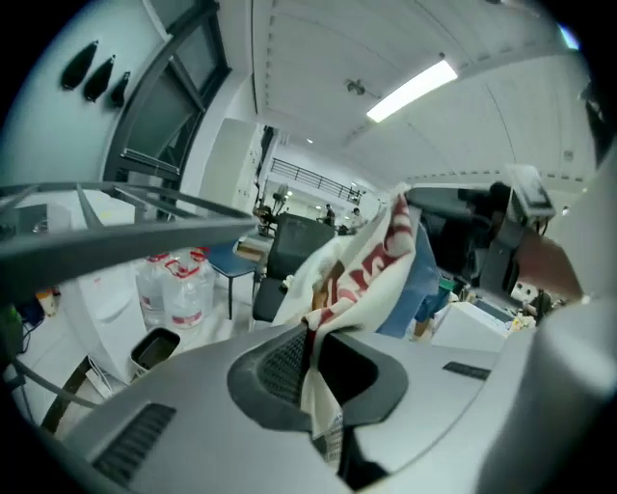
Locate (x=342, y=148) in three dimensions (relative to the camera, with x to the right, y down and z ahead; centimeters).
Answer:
(68.3, -217.4, 275.8)

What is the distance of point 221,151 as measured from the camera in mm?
1267

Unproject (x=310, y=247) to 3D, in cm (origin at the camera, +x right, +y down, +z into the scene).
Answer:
(-0.2, -0.6, 113.5)

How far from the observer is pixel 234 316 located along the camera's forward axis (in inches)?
43.15

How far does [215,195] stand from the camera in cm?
137.0

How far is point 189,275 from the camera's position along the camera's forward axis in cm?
67.6

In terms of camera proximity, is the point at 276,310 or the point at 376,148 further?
the point at 376,148

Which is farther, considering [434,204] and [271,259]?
[271,259]

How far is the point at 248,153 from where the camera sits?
1371 mm

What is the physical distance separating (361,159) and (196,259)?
371.3 centimetres

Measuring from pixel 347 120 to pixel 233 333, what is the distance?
3.26 m

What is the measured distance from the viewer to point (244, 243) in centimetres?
256.5

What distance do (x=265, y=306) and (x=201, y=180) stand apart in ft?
4.97

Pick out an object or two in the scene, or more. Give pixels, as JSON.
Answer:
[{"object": "cream cloth", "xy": [362, 269]}]

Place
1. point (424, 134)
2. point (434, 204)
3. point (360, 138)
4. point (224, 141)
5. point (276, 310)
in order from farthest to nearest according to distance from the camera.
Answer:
point (360, 138)
point (424, 134)
point (224, 141)
point (276, 310)
point (434, 204)

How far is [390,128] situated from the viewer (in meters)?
1.77

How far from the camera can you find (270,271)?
107.8 cm

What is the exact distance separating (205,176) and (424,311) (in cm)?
260.2
